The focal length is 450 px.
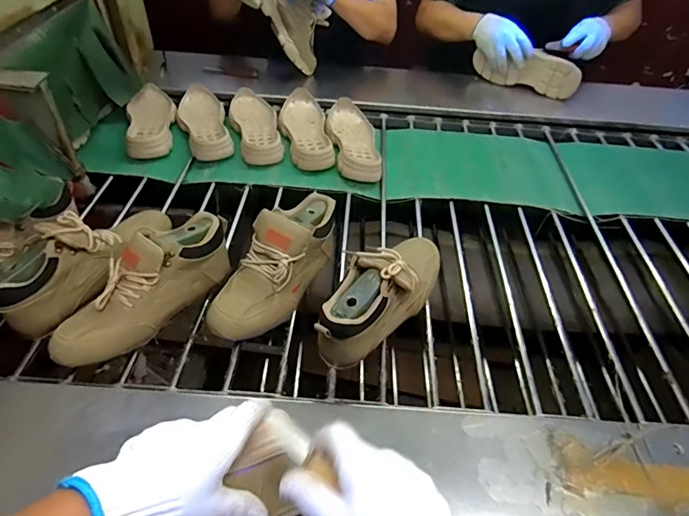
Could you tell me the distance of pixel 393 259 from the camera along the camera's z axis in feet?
1.980

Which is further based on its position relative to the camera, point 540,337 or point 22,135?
point 540,337

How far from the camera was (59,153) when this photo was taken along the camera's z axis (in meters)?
0.754

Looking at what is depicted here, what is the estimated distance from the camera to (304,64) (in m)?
1.167

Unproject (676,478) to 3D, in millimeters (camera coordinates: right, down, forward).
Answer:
(371, 247, 502)

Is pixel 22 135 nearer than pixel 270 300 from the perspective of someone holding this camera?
No

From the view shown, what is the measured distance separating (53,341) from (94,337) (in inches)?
1.92

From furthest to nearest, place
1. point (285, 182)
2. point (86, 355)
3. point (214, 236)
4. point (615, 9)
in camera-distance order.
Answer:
point (615, 9) → point (285, 182) → point (214, 236) → point (86, 355)

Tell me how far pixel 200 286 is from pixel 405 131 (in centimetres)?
66.6

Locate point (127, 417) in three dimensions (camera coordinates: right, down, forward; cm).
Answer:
(-25.3, 18.6, 52.2)

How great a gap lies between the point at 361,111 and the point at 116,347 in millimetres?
766

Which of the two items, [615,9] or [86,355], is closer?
[86,355]

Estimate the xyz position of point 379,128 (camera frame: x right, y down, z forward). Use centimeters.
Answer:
(8.5, -32.0, 110.2)

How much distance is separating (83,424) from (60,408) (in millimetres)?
44

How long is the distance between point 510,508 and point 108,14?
3.894 ft

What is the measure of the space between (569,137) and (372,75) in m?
0.604

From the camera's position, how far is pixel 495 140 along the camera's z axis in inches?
43.07

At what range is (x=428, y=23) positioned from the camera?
1.286 meters

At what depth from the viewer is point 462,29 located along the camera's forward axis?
48.49 inches

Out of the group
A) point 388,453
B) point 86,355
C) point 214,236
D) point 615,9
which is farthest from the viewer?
point 615,9

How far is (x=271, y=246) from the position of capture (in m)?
0.639

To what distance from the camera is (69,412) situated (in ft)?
1.736

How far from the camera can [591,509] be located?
482mm
